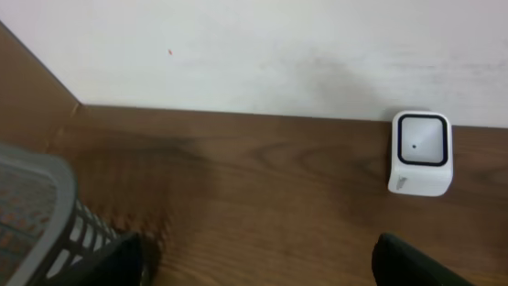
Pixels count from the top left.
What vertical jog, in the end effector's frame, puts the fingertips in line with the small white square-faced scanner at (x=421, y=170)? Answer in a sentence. In the gripper's frame, the vertical correction needed to align with the small white square-faced scanner at (x=421, y=170) is 167 mm down.
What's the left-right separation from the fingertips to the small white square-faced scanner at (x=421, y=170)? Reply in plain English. Roughly 257 mm right for the small white square-faced scanner at (x=421, y=170).
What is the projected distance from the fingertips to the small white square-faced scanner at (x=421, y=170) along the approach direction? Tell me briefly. Roughly 323 mm ahead of the tips.
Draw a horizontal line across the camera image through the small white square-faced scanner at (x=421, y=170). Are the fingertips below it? Yes.
